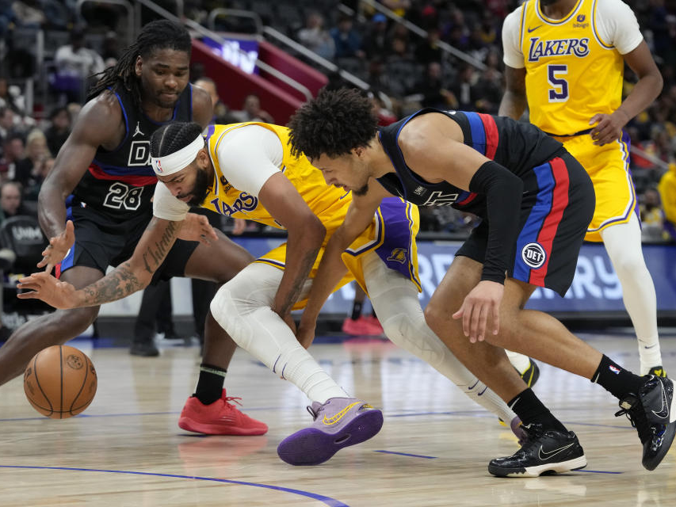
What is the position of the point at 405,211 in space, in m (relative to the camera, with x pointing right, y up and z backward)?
(0.30, 0.19, -4.51)

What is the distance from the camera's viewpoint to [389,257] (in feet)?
14.2

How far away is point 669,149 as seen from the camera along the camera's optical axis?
1757cm

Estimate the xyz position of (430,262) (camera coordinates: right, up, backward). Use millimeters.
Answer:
(998, -98, -10864)

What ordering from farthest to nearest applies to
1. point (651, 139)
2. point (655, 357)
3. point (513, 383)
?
point (651, 139) > point (655, 357) > point (513, 383)

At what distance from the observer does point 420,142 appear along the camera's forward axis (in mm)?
3410

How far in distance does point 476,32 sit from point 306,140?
645 inches

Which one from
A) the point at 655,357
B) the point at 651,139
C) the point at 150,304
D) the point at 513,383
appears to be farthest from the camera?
the point at 651,139

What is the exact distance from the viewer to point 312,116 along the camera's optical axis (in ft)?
11.7

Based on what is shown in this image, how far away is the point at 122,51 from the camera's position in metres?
5.23

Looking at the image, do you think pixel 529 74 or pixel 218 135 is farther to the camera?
pixel 529 74

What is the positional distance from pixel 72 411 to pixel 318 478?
137cm

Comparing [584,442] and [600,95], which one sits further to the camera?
[600,95]

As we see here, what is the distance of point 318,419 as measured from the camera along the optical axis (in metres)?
3.74

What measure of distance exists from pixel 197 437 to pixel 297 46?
44.5ft

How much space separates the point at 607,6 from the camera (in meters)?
5.13

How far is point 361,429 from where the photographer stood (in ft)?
12.1

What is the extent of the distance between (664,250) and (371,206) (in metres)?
8.90

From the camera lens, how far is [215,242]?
4822 mm

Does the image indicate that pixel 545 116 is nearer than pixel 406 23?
Yes

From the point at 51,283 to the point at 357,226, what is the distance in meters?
1.25

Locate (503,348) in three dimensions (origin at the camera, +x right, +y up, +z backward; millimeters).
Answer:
(627, -361, -3822)

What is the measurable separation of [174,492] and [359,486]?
61cm
